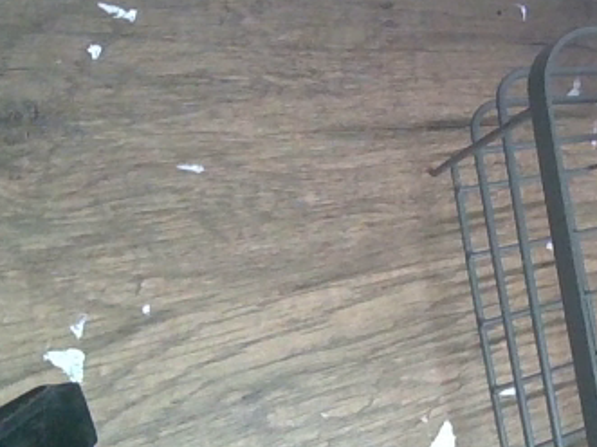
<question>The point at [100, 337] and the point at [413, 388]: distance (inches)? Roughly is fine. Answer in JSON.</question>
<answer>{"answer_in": 5}</answer>
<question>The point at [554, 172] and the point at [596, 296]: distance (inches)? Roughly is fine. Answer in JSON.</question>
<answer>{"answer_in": 6}</answer>
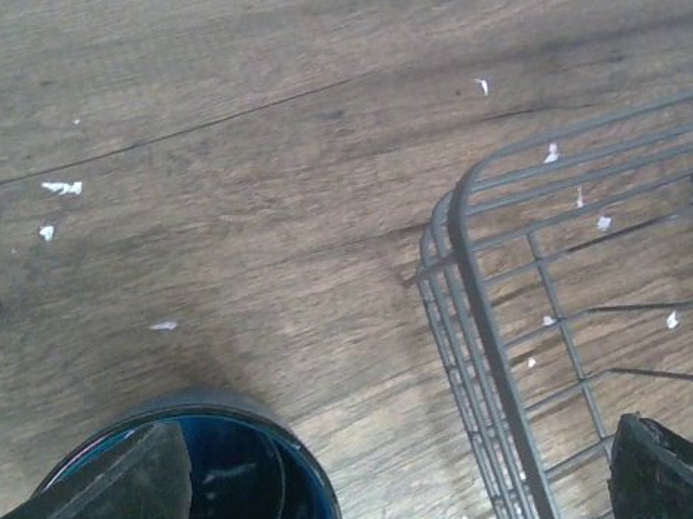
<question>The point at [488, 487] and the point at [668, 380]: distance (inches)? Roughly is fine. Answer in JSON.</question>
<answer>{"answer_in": 5}</answer>
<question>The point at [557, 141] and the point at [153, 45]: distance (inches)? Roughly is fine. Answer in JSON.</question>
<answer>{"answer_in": 8}</answer>
